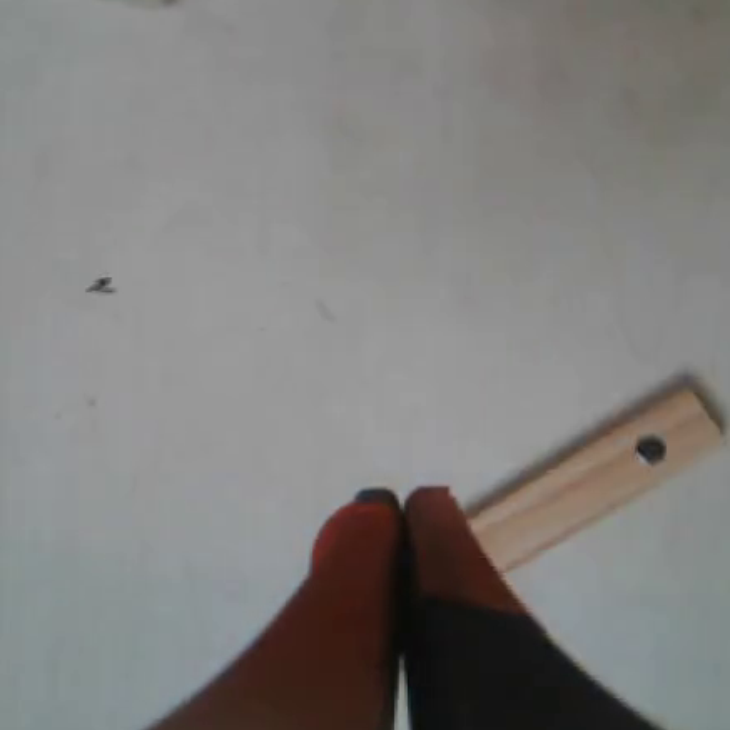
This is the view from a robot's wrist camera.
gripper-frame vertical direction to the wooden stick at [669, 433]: Down
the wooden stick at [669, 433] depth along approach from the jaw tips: 10 cm
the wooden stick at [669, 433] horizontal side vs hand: Right
